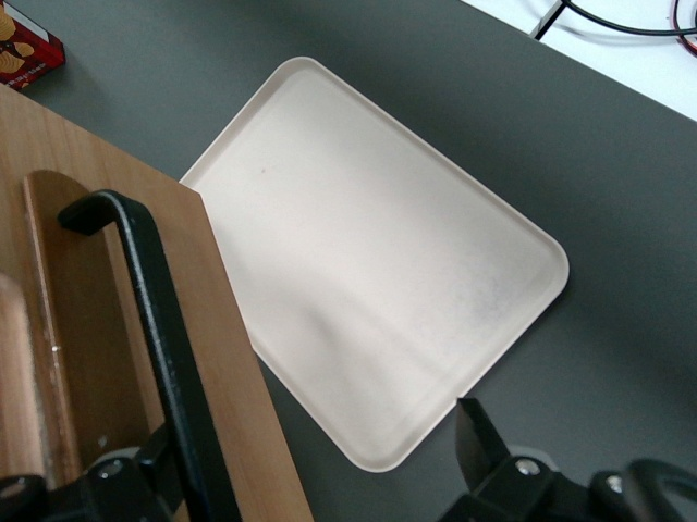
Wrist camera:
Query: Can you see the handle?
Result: Yes.
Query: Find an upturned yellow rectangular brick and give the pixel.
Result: Upturned yellow rectangular brick not visible.
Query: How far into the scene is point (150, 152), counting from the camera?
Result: 51.1 cm.
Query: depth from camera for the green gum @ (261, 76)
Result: Green gum not visible.
